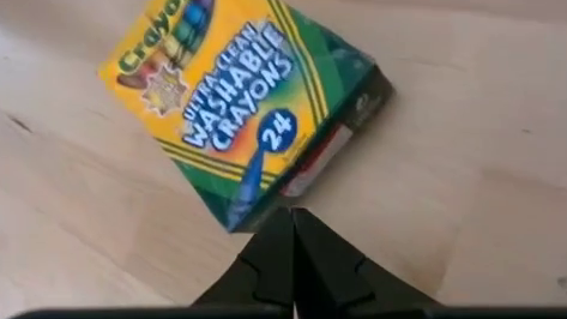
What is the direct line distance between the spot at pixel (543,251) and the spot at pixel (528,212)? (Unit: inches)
0.4 inches
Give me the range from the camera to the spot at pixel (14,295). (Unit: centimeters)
22.2 centimeters
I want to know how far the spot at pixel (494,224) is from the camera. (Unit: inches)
4.8 inches
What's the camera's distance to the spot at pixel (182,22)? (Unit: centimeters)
15.0 centimeters
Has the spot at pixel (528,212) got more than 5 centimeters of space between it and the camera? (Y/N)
Y
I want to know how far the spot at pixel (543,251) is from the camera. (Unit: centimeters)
11.6 centimeters
